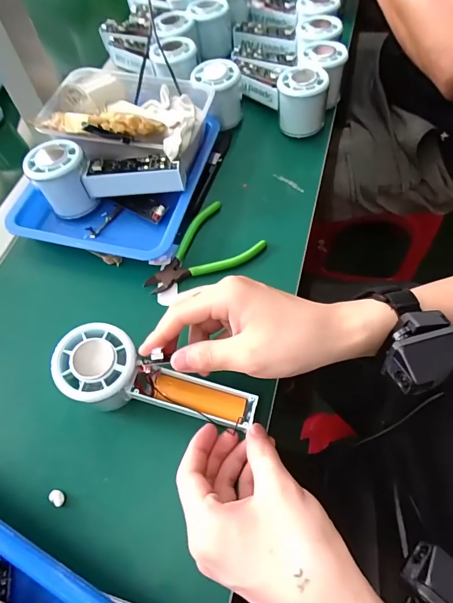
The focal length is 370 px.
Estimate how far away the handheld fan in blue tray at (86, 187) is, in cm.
37.8
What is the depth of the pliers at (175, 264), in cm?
36.8
